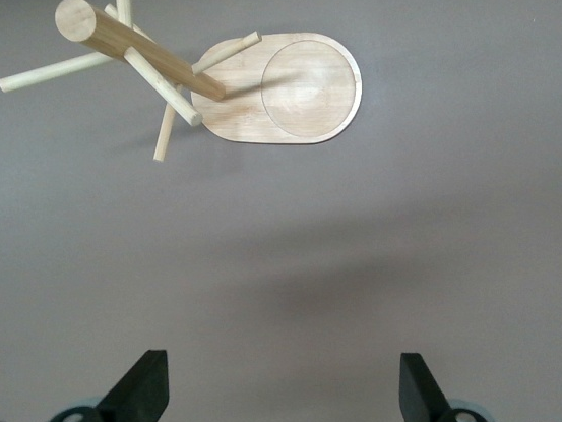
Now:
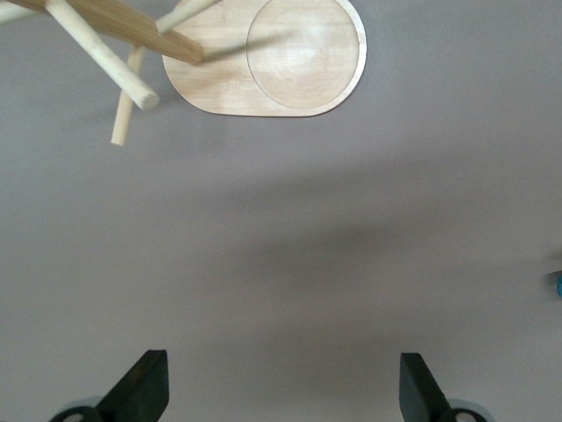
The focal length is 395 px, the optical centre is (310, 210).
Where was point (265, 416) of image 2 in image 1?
[273, 420]
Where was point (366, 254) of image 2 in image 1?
[364, 265]
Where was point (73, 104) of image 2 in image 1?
[114, 133]
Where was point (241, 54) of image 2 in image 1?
[256, 92]
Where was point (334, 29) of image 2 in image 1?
[335, 72]
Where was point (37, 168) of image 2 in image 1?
[79, 188]
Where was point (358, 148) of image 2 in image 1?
[356, 171]
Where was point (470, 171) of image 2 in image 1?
[454, 190]
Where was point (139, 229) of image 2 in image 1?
[164, 241]
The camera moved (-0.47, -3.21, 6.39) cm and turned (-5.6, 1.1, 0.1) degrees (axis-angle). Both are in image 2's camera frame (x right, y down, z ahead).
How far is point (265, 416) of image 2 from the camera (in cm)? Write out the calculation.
Match in image 1: (273, 420)
Lens distortion: small
Corrected for the turn = (273, 420) rotated by (5.6, -1.1, -0.1) degrees = (267, 373)
Disparity in y = 373 - 416 = -43 px
Pixels from centre = 373 - 210 = 163 px
Depth = (focal length * move down - pixels from centre * move ahead) / disparity = (395 * (-3.21) - 163 * 6.39) / (-43) = (-1267.95 - 1041.57) / (-43) = -2309.52 / (-43) = 53.7 cm
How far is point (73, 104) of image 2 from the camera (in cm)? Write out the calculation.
Match in image 1: (114, 133)
Lens distortion: small
Corrected for the turn = (114, 133) rotated by (5.6, -1.1, -0.1) degrees = (99, 91)
Disparity in x = 99 - 73 = 26 px
Pixels from centre = 99 - 310 = -211 px
Depth = (focal length * move right - pixels from centre * move ahead) / disparity = (395 * (-0.47) - (-211) * 6.39) / 26 = (-185.65 - (-1348.29)) / 26 = 1162.64 / 26 = 44.7 cm
